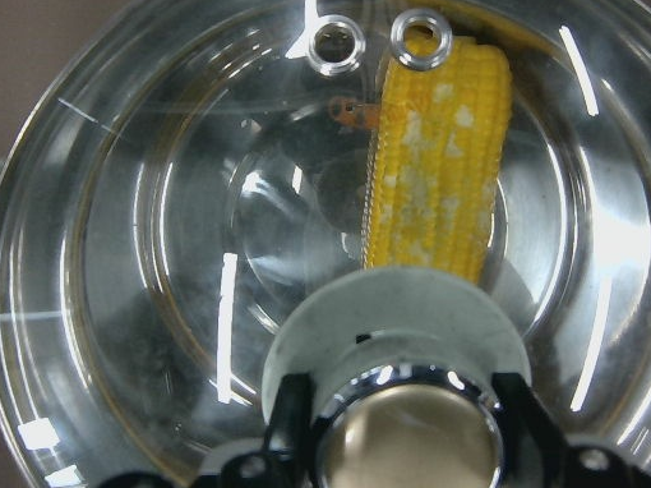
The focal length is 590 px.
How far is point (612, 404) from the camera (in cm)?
22.4
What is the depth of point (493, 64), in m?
0.215
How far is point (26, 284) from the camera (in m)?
0.190
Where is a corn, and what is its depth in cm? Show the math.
Pixel: (447, 114)
Edges: (373, 145), (497, 166)
Apparent size = √((497 − 373)² + (166 − 145)²) = 126 px
Actual size ≈ 4.9 cm
Distance from the camera = focal length × actual size ÷ apparent size = 590 × 4.9 ÷ 126 = 22.9 cm
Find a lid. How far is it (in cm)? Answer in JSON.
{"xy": [180, 194], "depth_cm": 25.6}
